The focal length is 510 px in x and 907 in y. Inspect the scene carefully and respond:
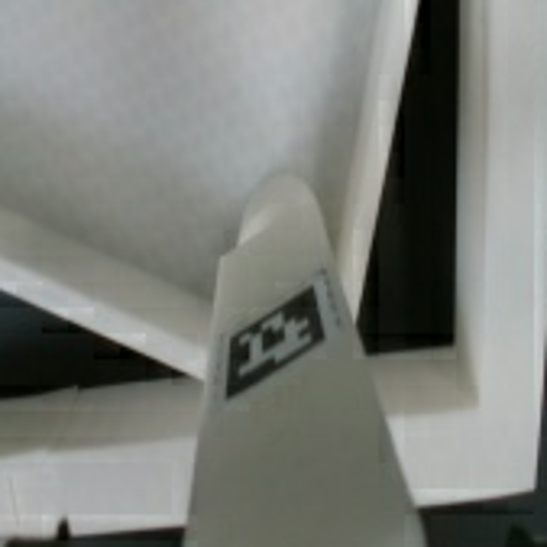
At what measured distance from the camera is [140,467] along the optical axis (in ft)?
0.601

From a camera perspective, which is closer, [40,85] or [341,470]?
[341,470]

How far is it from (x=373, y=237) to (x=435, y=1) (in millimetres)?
50

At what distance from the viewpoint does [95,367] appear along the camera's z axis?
20.6 cm

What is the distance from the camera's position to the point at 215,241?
19.2 cm

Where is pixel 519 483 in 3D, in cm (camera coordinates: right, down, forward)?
(8.4, 4.0, 17.7)

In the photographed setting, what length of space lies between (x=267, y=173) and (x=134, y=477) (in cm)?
7.9

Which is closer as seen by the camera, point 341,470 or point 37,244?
point 341,470

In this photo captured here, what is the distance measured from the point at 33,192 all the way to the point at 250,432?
5.44 inches

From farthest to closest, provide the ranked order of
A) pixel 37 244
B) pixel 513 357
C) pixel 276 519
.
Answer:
pixel 37 244
pixel 513 357
pixel 276 519

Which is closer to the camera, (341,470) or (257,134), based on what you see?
(341,470)

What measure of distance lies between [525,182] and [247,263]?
8.9cm

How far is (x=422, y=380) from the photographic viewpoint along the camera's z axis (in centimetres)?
18.7

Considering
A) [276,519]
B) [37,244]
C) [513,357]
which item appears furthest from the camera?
[37,244]

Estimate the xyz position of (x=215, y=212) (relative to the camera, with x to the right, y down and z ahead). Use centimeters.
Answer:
(-2.2, -1.3, 19.1)

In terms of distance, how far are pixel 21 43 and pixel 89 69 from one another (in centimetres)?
2.5

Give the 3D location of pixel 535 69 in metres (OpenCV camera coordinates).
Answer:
(0.076, -0.033, 0.154)

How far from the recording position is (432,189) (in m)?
0.190

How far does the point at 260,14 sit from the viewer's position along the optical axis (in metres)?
0.179

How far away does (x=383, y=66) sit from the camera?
0.177m

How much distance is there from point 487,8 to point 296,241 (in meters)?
0.071

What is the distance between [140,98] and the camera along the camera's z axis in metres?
0.185

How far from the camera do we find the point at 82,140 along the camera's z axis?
187mm
